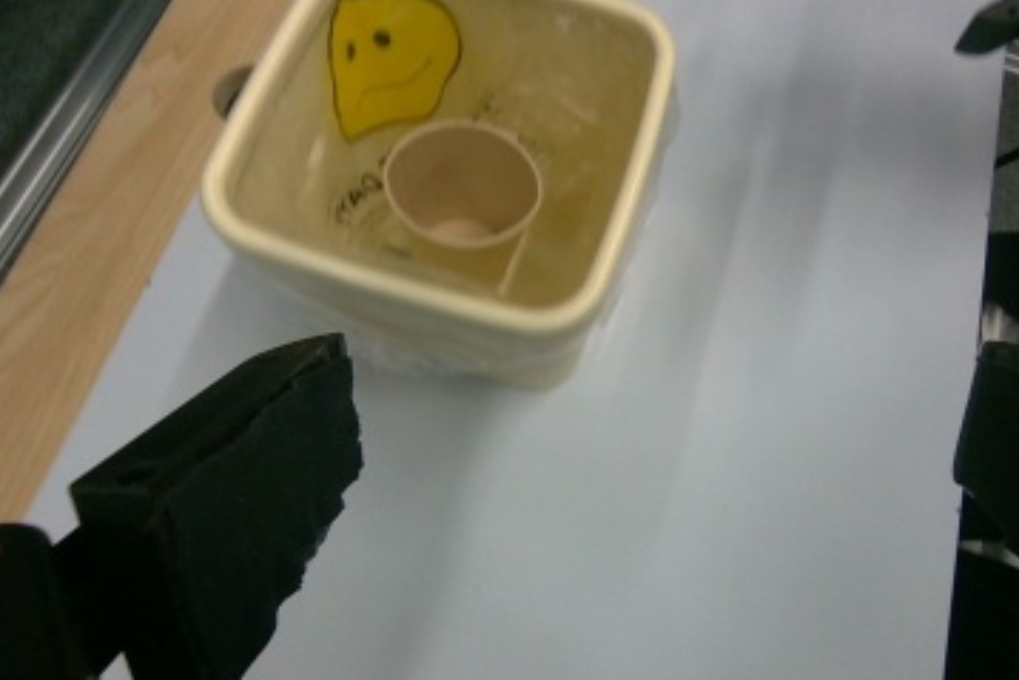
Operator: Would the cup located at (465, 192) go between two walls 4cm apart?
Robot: No
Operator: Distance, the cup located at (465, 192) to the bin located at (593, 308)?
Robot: Approx. 17.4cm
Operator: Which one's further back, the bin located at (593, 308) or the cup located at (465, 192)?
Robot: The cup
